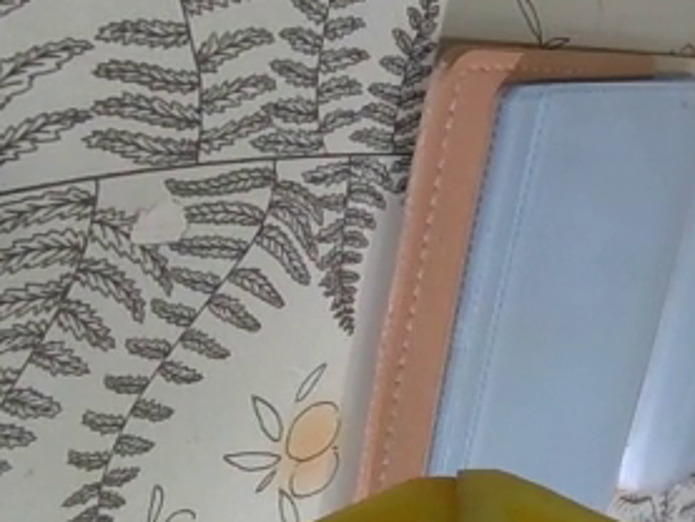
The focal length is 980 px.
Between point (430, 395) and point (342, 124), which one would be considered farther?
point (430, 395)

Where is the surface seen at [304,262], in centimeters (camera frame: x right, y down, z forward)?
(-0.6, 0.0, 14.1)

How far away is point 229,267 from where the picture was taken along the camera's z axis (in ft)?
0.436

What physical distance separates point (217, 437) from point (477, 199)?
5.2 cm

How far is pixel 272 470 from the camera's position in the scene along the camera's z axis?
0.153m

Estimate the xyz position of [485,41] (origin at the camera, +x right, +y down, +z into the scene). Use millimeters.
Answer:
(22, -34, 149)

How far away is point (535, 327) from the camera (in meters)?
0.170

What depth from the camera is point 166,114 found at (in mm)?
117

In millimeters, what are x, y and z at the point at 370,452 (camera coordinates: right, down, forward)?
(4, 30, 160)

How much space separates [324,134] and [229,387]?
1.49 inches

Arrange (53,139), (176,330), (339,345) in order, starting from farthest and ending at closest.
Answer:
(339,345)
(176,330)
(53,139)

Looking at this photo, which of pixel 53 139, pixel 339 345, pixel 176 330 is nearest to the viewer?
pixel 53 139

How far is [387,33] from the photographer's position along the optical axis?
0.136 m

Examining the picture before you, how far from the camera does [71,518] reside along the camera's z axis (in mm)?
131

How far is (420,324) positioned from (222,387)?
0.033m

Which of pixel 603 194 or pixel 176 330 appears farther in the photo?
pixel 603 194

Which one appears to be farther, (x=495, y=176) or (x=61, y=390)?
(x=495, y=176)

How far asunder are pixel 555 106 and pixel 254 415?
0.065 meters

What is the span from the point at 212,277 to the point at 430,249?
0.116 feet

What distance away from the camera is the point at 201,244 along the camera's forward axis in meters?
0.128

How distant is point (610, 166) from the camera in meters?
0.166

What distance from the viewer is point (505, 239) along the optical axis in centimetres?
15.6

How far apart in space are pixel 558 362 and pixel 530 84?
56mm
